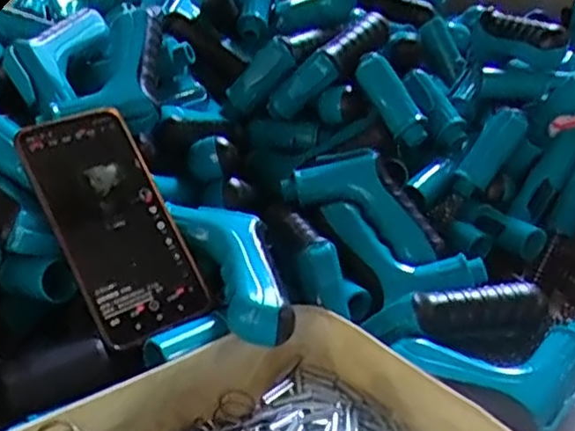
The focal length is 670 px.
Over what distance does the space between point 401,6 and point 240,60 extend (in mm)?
190

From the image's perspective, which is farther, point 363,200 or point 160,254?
point 363,200

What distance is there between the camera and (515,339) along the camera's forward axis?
19.75 inches

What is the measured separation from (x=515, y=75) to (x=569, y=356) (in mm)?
291

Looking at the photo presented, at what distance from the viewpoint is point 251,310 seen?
0.421 metres

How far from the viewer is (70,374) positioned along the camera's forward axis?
1.330 feet

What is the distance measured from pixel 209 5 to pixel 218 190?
214mm

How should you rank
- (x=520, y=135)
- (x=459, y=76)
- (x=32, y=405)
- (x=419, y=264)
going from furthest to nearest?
(x=459, y=76)
(x=520, y=135)
(x=419, y=264)
(x=32, y=405)

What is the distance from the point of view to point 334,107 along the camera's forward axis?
1.986 feet

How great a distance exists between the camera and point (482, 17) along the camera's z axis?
708 millimetres

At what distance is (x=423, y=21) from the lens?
719mm

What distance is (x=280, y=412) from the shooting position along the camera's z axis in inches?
17.30

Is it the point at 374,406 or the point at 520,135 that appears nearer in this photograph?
the point at 374,406

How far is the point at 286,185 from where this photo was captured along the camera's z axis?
55.5 cm

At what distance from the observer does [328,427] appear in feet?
1.395

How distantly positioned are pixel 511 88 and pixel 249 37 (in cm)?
26.0

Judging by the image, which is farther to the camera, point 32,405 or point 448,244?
point 448,244

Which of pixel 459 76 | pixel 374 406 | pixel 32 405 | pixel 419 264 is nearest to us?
pixel 32 405

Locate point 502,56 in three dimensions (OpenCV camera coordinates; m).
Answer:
(0.210, -0.156, 0.653)

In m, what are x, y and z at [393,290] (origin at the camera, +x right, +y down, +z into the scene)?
(0.081, 0.058, 0.509)

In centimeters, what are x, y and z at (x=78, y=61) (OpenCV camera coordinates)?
(-17.6, -13.1, 56.3)

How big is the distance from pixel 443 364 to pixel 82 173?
0.273 metres

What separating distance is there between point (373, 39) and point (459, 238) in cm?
21.7
